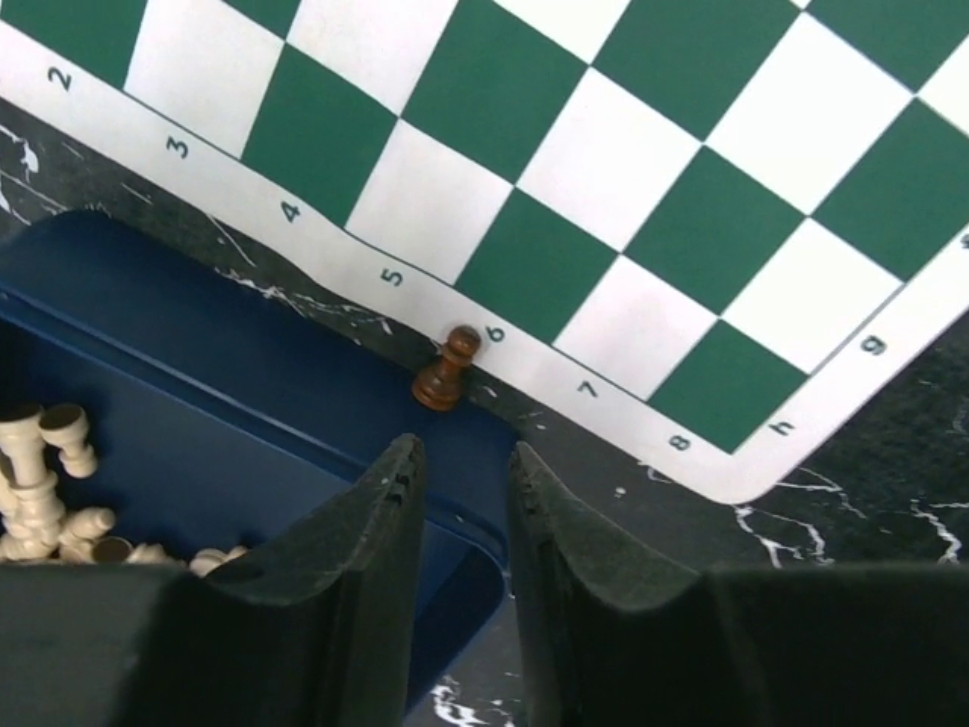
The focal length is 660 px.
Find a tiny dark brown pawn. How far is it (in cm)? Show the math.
Location: (438, 385)
Opposite edges: (424, 405), (478, 335)
Size in pixels = √((478 − 424)² + (405 − 335)²) = 88 px
Physical size ≈ 2.8 cm
Distance from the camera = focal length × physical size ÷ size in pixels = 660 × 2.8 ÷ 88 = 21.0 cm
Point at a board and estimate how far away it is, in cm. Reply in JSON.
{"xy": [713, 190], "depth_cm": 18.1}
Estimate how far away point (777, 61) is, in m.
0.164
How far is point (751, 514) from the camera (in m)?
0.236
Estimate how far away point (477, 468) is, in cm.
20.0
